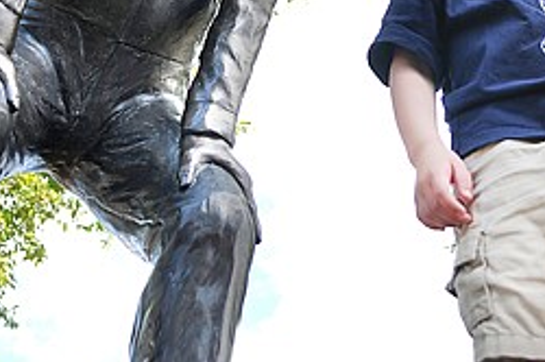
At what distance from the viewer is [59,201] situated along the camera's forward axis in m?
12.9

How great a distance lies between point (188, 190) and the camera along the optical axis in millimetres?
2795

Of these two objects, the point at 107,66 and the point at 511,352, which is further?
the point at 107,66

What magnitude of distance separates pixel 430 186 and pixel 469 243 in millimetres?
152

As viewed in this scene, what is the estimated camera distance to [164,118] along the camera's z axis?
310cm

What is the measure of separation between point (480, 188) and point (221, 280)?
2.01ft

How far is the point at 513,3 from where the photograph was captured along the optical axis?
9.35 feet

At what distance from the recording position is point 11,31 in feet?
9.28

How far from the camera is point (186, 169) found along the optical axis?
2.85m

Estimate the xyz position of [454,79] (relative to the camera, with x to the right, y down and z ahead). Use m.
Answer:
(0.45, -0.25, 2.93)

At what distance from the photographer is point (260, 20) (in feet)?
10.5

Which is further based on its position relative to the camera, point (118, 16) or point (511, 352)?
point (118, 16)

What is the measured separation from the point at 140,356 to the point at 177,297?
0.16 meters

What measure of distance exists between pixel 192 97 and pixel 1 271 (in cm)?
994

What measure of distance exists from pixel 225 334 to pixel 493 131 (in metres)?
0.75

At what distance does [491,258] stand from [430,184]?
211 millimetres

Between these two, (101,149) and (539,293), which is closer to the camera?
(539,293)

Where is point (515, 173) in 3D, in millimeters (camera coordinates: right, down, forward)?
(534, -15, 2577)

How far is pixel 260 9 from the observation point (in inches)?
126

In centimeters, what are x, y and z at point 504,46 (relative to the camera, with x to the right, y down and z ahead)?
(56, -32, 281)

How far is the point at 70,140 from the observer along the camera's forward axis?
119 inches
